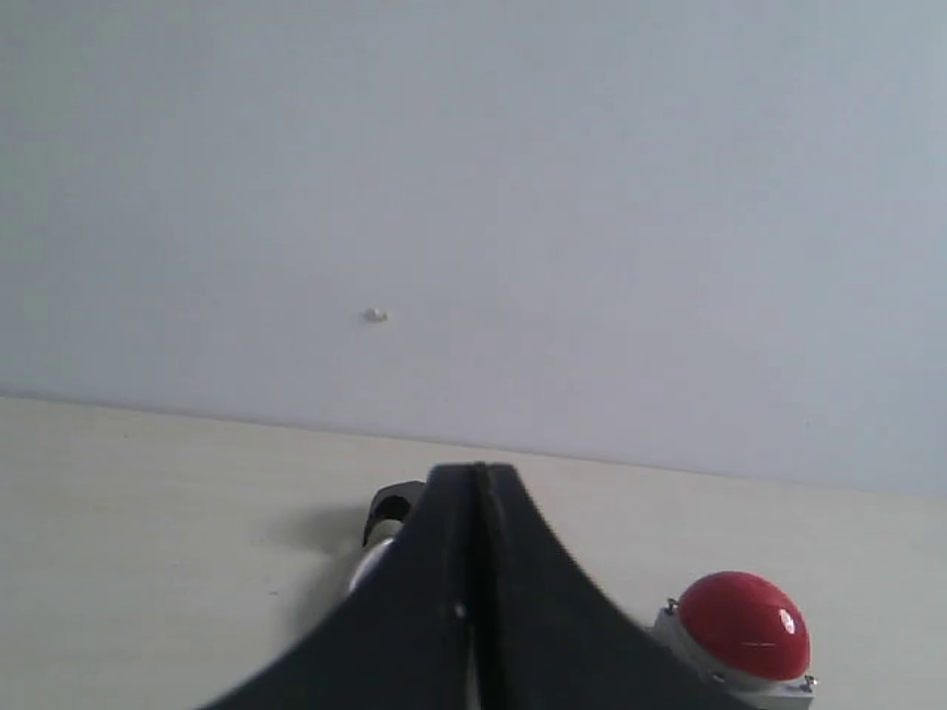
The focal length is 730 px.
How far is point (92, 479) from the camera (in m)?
0.554
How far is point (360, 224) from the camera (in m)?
0.653
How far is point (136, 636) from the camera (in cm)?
42.9
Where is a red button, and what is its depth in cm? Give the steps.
Position in the image: (737, 614)
Edges: (727, 665), (768, 583)
Apparent size = √((768 - 727)² + (665 - 583)²) = 92 px
Actual size ≈ 6.5 cm
Distance from the camera = focal length · actual size / apparent size = 730 · 6.5 / 92 = 51.6 cm
